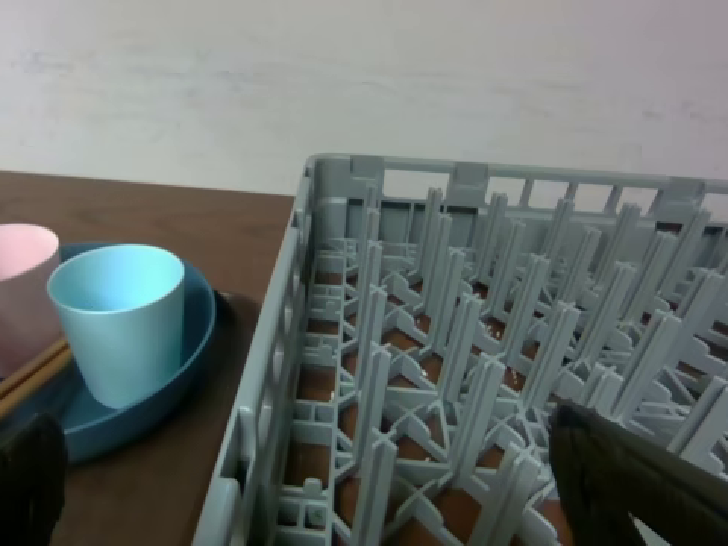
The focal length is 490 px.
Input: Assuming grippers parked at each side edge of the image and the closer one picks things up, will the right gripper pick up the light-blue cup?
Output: no
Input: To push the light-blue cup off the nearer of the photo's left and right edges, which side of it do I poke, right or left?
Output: right
